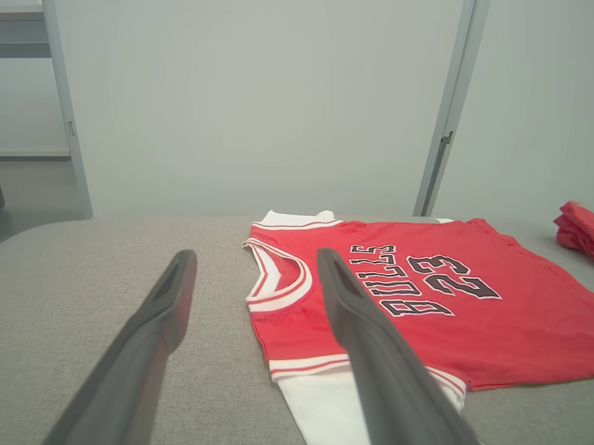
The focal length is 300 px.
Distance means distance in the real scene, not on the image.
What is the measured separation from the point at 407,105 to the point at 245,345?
78.9 cm

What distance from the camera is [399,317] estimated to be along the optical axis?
317mm

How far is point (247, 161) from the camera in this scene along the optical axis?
82.0 centimetres

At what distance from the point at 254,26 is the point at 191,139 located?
0.302 metres

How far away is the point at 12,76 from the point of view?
7.185 feet

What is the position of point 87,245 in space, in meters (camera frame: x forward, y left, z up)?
(0.403, 0.302, -0.032)

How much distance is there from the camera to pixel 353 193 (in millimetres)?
915

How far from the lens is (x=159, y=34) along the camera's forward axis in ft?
2.193

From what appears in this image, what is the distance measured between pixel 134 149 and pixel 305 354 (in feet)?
2.364

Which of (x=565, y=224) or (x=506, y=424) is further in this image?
(x=565, y=224)

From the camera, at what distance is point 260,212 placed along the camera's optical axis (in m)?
0.870

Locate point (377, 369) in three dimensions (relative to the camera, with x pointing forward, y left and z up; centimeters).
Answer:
(6.5, -1.7, -3.1)

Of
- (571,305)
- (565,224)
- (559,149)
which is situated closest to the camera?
(571,305)

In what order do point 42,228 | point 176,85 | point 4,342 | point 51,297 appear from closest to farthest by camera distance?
point 4,342 < point 51,297 < point 42,228 < point 176,85

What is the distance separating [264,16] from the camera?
0.699 m

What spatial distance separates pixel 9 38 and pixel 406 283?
102.9 centimetres

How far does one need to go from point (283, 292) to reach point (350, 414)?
125 millimetres

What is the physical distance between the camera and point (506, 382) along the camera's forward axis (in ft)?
0.867

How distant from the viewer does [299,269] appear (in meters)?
0.371

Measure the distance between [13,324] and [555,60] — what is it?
125.4cm

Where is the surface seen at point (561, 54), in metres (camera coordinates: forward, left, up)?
(0.862, -0.695, 0.443)

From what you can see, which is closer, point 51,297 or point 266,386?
point 266,386

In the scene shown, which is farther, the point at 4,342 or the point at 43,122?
the point at 43,122
